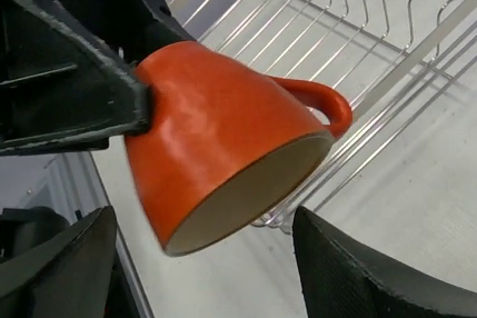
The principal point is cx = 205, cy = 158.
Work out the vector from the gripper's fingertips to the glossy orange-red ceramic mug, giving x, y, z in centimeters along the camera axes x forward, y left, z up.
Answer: (-3.3, -0.9, 2.3)
